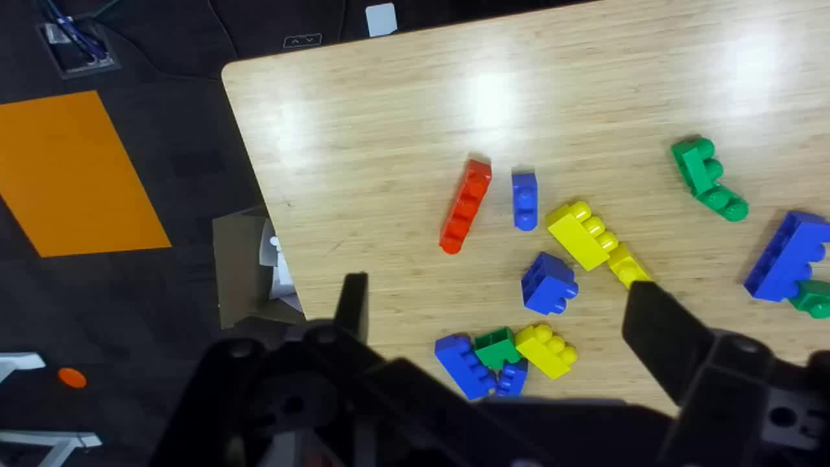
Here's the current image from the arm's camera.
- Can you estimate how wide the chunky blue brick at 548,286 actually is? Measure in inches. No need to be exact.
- My estimate is 3 inches.
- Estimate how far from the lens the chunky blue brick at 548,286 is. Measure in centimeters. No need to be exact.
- Roughly 68 centimeters.
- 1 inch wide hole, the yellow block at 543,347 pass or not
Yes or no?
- no
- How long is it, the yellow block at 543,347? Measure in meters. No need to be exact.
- Roughly 0.11 meters at its longest.
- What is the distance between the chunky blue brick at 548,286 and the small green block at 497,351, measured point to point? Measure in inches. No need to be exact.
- Just about 7 inches.
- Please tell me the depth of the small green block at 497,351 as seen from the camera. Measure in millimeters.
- I'd say 803 millimeters.
